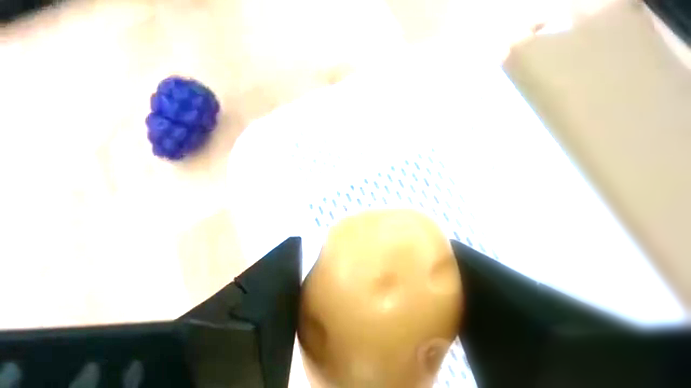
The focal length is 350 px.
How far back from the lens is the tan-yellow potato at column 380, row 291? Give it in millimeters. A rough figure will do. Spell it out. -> Eighty-three millimetres.
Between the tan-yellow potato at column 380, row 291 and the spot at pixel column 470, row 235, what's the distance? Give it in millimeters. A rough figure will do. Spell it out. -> One hundred sixty-eight millimetres.
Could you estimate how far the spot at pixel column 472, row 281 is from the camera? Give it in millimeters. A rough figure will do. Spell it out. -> Eighty-nine millimetres.
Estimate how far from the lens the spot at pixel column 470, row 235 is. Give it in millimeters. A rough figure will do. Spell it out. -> Two hundred thirty-four millimetres.
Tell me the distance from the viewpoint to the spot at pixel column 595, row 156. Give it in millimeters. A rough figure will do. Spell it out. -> Two hundred twenty-six millimetres.
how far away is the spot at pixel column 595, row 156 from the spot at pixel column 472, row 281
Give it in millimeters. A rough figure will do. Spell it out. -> One hundred ninety-five millimetres.
